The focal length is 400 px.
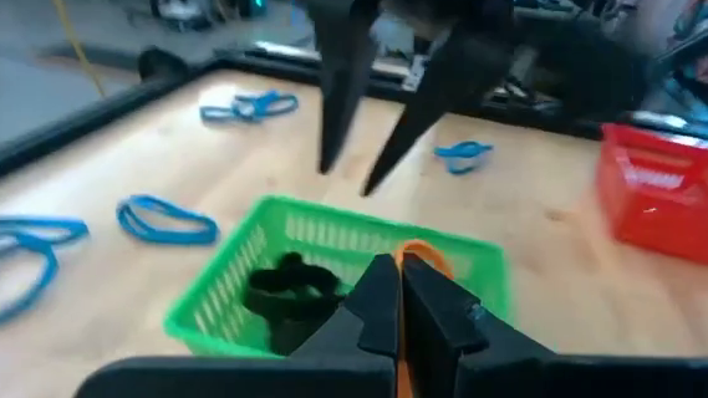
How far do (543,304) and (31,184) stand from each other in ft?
1.345

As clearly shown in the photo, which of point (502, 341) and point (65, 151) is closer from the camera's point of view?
point (502, 341)

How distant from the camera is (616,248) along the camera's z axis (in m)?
0.339

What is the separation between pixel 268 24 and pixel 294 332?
411.5 cm

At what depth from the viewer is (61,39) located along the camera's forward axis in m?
3.293

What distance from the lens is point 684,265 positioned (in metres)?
0.328

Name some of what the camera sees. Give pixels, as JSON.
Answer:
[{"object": "orange rubber band", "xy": [426, 258]}]

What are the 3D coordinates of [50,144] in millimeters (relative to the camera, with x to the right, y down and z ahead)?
(-279, -50, 370)

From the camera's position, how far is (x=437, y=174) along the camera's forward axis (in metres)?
0.414

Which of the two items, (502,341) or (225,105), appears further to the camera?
(225,105)

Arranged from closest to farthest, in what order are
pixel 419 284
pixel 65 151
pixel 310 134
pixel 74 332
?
pixel 419 284 → pixel 74 332 → pixel 65 151 → pixel 310 134

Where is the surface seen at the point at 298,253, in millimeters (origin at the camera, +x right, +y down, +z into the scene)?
(-36, 35, 259)

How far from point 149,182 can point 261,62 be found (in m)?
0.318

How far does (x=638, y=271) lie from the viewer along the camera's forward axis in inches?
12.47

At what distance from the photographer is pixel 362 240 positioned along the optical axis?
0.249 m

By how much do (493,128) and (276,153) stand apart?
0.952ft

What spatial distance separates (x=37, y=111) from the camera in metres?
2.297

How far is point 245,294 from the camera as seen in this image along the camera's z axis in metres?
0.210
